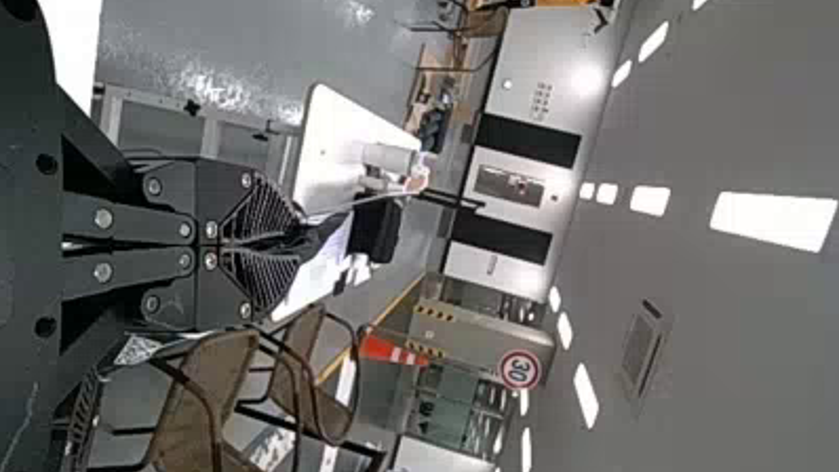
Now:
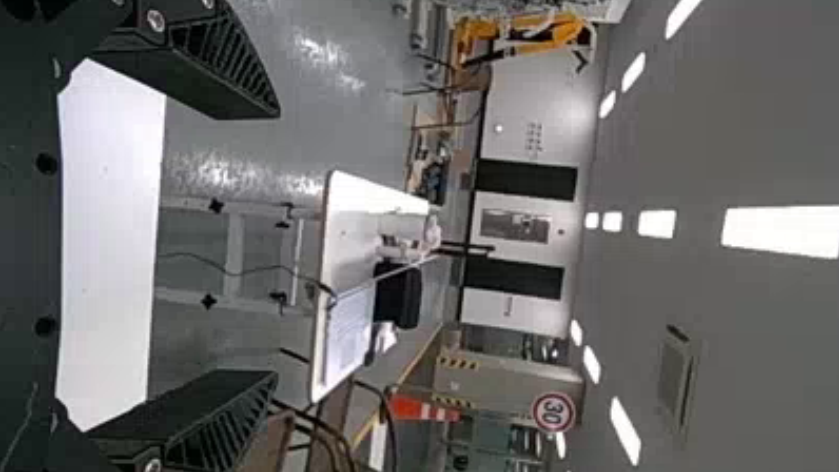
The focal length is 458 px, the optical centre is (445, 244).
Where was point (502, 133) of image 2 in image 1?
[510, 89]
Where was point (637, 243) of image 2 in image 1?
[627, 217]
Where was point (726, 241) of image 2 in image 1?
[714, 224]
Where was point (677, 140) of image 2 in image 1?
[685, 117]
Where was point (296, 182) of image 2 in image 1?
[286, 103]
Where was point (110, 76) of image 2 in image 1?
out of view
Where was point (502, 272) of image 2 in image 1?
[491, 231]
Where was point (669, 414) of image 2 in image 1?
[629, 382]
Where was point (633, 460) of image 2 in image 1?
[589, 422]
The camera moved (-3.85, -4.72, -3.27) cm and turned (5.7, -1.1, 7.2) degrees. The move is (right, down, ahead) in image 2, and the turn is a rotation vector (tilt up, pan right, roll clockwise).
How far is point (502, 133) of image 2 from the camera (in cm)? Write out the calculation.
Same point in image 1: (510, 89)
Lens distortion: small
With the camera's turn undone = (510, 89) rotated by (-5.7, 1.1, -7.2) degrees = (500, 131)
Shift in x = 500 - 502 = -2 px, too small to triangulate
Estimated depth ~ 907.8 cm
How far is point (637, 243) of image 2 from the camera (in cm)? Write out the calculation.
Same point in image 1: (627, 217)
Lens distortion: small
With the camera's turn undone = (627, 217) rotated by (-5.7, 1.1, -7.2) degrees = (635, 239)
Shift in y = 239 - 243 = -4 px, too small to triangulate
Estimated depth ~ 580.0 cm
